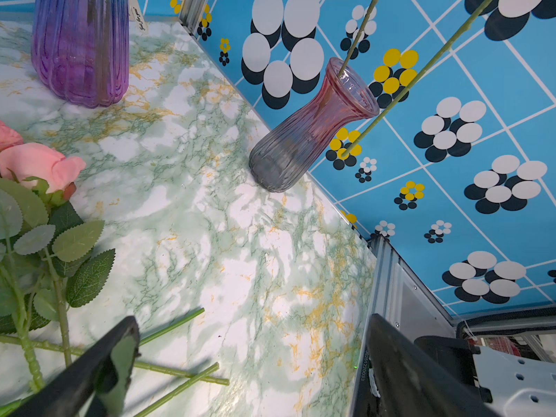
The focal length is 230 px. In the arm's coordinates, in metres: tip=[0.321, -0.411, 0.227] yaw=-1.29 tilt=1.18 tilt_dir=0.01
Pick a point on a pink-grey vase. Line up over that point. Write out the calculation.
Pink-grey vase: pixel (308, 126)
Going straight down, the gripper lands at: (137, 359)
Gap right in the image ≈ 0.145 m
Gap up in the image ≈ 0.280 m
Image right, in the arm's axes = (cos(yaw), sin(yaw)) = (cos(-1.29), sin(-1.29)) = (0.277, -0.961)
Image up, in the arm's axes = (-sin(yaw), cos(yaw)) = (0.961, 0.277)
Move = gap right × image right + gap up × image up = 0.145 × (0.277, -0.961) + 0.280 × (0.961, 0.277) = (0.309, -0.062) m
Goal = tip + move = (0.321, -0.411) + (0.309, -0.062) = (0.630, -0.473) m
Length of the move = √(0.309² + (-0.062)²) = 0.315 m
Lined up before the move (within 0.02 m)? 0.315 ≥ 0.02, so no
